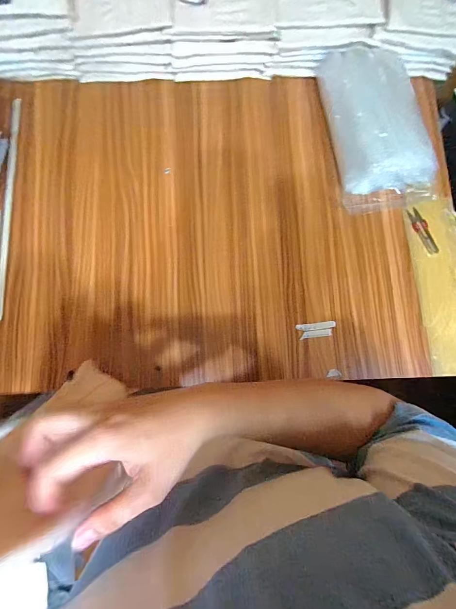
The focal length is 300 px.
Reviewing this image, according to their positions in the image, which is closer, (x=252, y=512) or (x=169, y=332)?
(x=252, y=512)

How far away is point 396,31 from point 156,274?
647 mm

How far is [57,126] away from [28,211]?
0.199m

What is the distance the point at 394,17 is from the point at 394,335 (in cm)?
59.3

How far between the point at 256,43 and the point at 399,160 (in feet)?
1.177

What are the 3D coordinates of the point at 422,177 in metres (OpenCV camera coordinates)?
(0.377, -0.246, 0.582)

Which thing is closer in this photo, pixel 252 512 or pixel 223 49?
pixel 252 512

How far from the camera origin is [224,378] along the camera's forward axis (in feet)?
1.869

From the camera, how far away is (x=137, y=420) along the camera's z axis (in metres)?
0.253

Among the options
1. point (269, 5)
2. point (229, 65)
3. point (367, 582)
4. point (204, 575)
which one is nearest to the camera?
point (367, 582)

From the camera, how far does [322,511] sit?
218mm

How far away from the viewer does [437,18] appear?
56.3 cm

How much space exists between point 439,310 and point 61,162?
2.729ft

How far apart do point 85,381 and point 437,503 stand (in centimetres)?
47.4

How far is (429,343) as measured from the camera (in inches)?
22.96

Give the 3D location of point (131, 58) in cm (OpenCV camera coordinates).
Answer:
(-19.8, -50.3, 61.1)

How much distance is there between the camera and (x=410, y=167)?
1.835 ft

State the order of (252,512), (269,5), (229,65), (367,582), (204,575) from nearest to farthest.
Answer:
(367,582) → (204,575) → (252,512) → (269,5) → (229,65)

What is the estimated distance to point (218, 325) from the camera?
0.583 metres

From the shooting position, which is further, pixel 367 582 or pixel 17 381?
pixel 17 381

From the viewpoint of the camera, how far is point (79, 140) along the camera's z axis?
2.114 ft

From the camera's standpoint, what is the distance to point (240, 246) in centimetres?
61.0

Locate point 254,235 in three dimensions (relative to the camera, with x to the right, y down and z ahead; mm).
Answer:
(54, -141, 614)
